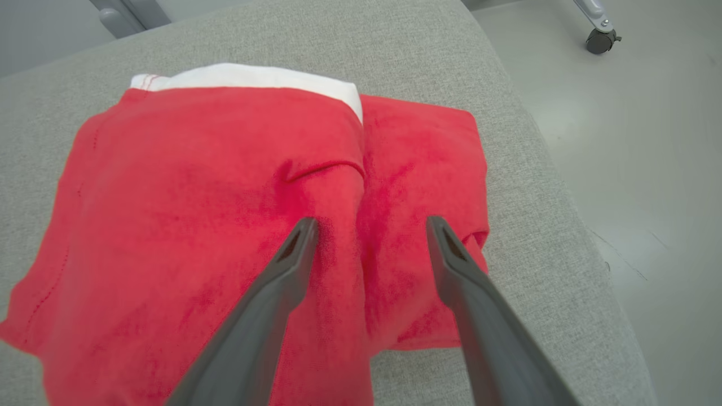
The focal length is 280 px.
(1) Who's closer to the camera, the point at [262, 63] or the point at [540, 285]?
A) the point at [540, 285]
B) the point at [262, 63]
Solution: A) the point at [540, 285]
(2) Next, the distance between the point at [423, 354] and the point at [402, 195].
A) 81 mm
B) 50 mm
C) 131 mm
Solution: A) 81 mm
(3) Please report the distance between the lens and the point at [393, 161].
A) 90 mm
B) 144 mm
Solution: B) 144 mm
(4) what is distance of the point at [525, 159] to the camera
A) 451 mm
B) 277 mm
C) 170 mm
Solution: C) 170 mm
